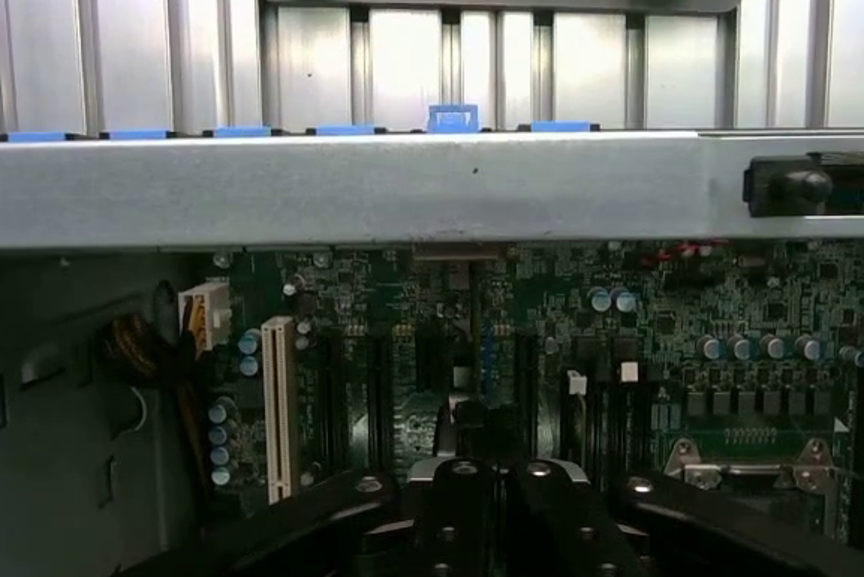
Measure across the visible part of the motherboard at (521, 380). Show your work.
Physical size ≈ 27.4 cm
Endpoints: (210, 372), (855, 389)
Size in pixels = √((855 - 210)² + (389 - 372)²) = 645 px
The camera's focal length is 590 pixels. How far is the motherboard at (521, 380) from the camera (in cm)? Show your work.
Distance from the camera = focal length · physical size / size in pixels = 590 · 27.4 / 645 = 25.1 cm
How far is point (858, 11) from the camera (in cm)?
25.2
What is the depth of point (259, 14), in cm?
25.6
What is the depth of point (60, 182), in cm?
9.2
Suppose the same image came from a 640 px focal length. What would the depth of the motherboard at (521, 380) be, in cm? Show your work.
Distance from the camera = focal length · physical size / size in pixels = 640 · 27.4 / 645 = 27.2 cm
